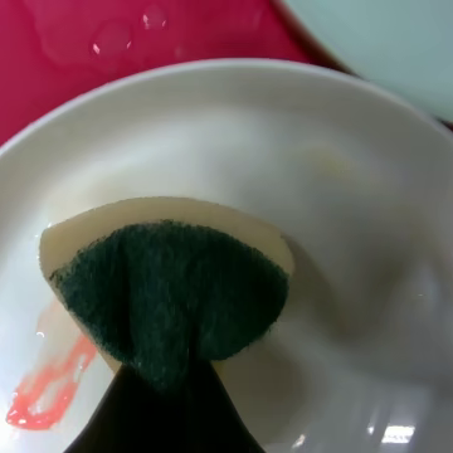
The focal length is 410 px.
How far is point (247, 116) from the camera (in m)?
0.109
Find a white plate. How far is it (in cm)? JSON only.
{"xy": [267, 137], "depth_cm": 11.1}
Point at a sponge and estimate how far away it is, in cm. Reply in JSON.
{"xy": [166, 278], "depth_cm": 8.7}
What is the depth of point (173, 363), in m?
0.083
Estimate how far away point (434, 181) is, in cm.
12.4
